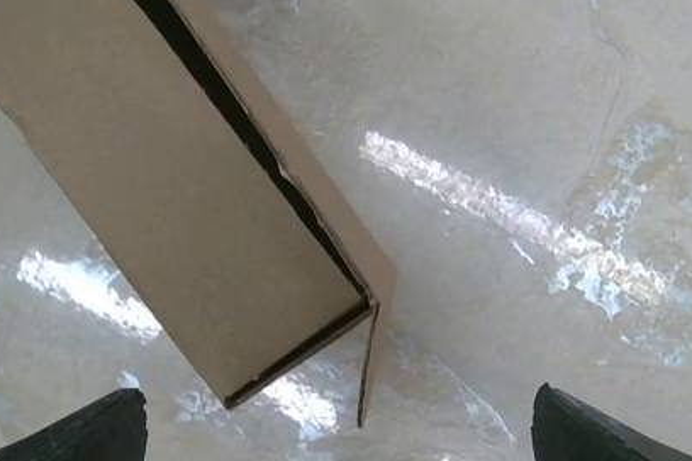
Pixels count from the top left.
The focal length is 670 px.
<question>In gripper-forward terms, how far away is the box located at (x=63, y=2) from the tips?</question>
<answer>roughly 8.8 cm</answer>
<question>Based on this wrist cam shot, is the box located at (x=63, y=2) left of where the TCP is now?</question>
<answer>yes</answer>
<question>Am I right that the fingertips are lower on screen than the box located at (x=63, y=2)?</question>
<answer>yes</answer>
